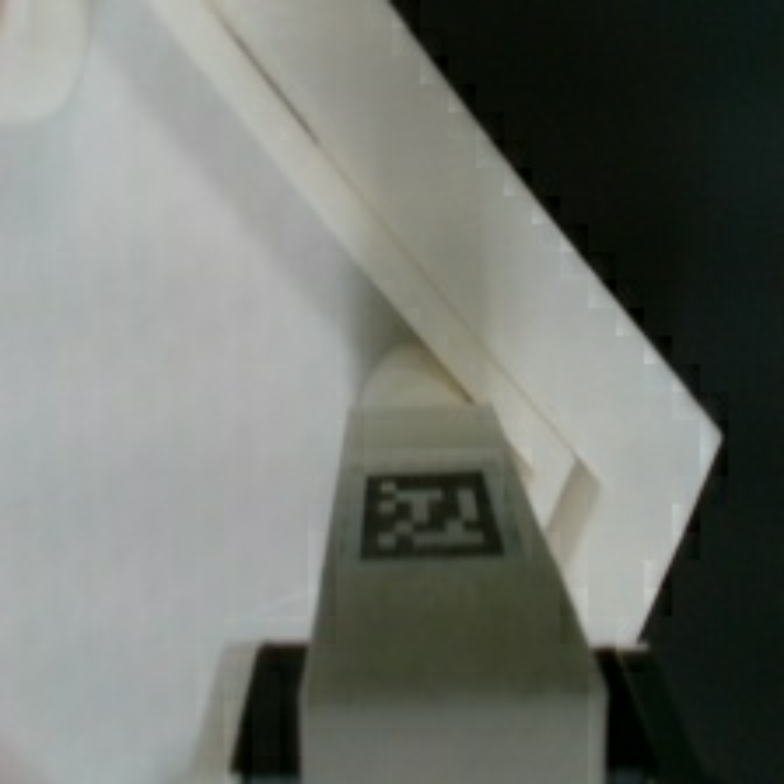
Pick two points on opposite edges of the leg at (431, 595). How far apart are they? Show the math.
True size ≈ 3.1 cm
Edge pixels: (323, 595), (568, 595)
Apparent size = 568 - 323 = 245 px
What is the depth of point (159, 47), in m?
0.133
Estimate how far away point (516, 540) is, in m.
0.078
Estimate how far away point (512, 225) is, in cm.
11.6
